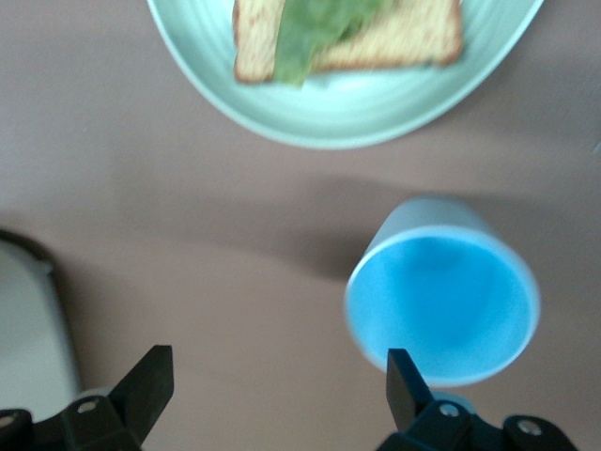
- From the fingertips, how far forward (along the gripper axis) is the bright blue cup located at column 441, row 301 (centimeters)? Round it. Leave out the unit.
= 5
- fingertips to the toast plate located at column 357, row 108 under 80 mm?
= no
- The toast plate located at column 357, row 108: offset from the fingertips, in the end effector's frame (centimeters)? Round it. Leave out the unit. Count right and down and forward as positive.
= [4, -13, 5]
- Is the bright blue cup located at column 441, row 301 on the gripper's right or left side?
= right
